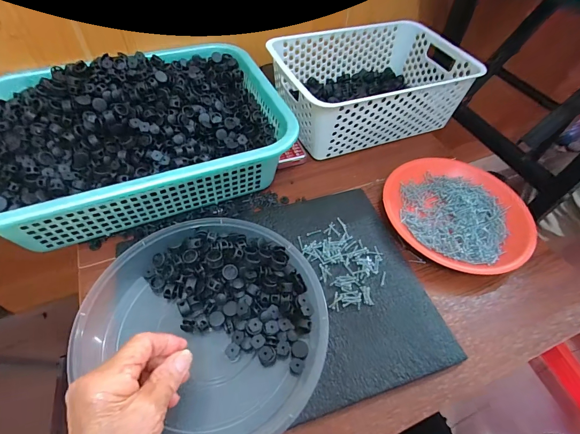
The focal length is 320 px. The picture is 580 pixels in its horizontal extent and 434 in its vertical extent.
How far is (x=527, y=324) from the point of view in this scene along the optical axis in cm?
38.2

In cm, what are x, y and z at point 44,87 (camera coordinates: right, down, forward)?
(-31.9, -16.8, 41.6)

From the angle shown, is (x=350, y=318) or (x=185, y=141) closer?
(x=350, y=318)

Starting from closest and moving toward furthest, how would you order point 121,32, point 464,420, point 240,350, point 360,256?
1. point 240,350
2. point 360,256
3. point 121,32
4. point 464,420

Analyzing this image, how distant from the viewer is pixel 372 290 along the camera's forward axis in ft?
1.226

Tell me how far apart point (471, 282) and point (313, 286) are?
208 mm

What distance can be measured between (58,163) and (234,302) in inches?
11.34

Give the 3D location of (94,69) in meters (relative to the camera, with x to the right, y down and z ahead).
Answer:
(-0.263, -0.198, 0.430)

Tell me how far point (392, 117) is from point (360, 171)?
0.305 feet

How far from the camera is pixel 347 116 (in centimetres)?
45.0

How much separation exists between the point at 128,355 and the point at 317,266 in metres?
0.223

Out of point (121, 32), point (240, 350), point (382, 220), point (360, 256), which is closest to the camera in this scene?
point (240, 350)

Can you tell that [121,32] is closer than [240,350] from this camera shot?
No

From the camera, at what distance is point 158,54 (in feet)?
1.640

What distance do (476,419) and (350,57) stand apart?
0.840 metres

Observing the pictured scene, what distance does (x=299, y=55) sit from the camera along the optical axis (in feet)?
1.838

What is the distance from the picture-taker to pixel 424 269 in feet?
1.312

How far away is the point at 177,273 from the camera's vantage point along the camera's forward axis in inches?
13.91

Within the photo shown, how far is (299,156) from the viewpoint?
50.0cm

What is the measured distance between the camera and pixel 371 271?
38.6cm

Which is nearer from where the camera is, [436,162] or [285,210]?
[285,210]

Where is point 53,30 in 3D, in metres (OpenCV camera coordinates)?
(-0.337, -0.266, 0.456)

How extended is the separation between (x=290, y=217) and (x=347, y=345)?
17.8cm
